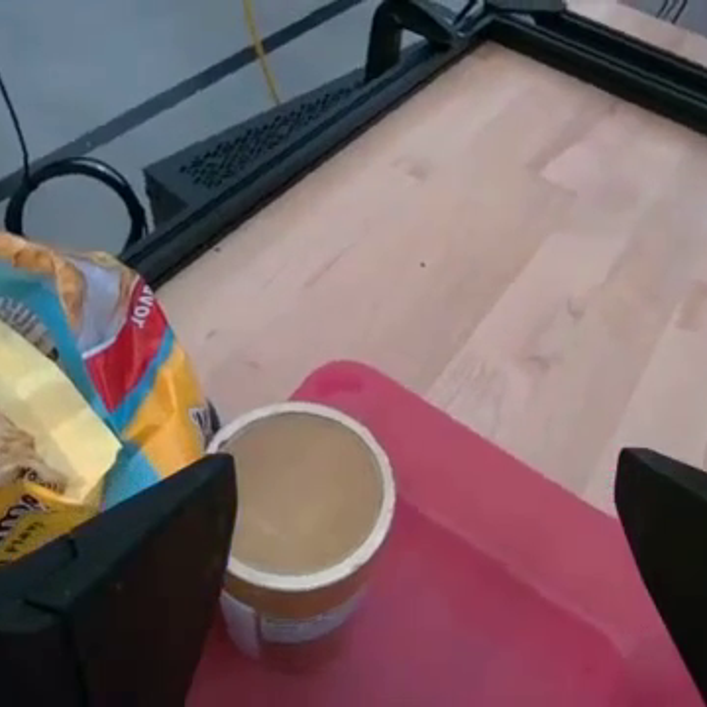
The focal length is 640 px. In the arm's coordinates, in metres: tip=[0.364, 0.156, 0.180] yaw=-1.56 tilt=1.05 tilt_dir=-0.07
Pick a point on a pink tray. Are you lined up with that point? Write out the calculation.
Pink tray: pixel (507, 619)
Spot straight below the gripper: (325, 704)
Gap right in the image ~ 0.076 m
Gap up in the image ~ 0.033 m
Image right, in the arm's axes = (cos(yaw), sin(yaw)) = (cos(-1.56), sin(-1.56)) = (0.011, -1.000)
Image up, in the arm's axes = (-sin(yaw), cos(yaw)) = (1.000, 0.011)
Move = gap right * image right + gap up * image up = 0.076 * (0.011, -1.000) + 0.033 * (1.000, 0.011) = (0.034, -0.076) m
New position = tip + move = (0.364, 0.156) + (0.034, -0.076) = (0.398, 0.080) m
Length of the move = sqrt(0.034**2 + (-0.076)**2) = 0.083 m
Lined up (within 0.02 m)? 0.083 >= 0.02, so no
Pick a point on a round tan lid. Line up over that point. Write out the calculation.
Round tan lid: pixel (311, 460)
Spot straight below the gripper: (325, 704)
Gap right in the image ~ -0.017 m
Gap up in the image ~ 0.039 m
Image right, in the arm's axes = (cos(yaw), sin(yaw)) = (cos(-1.56), sin(-1.56)) = (0.011, -1.000)
Image up, in the arm's axes = (-sin(yaw), cos(yaw)) = (1.000, 0.011)
Move = gap right * image right + gap up * image up = -0.017 * (0.011, -1.000) + 0.039 * (1.000, 0.011) = (0.039, 0.017) m
New position = tip + move = (0.364, 0.156) + (0.039, 0.017) = (0.403, 0.173) m
Length of the move = sqrt(0.039**2 + 0.017**2) = 0.043 m
Lined up before the move (within 0.02 m)? 0.043 >= 0.02, so no
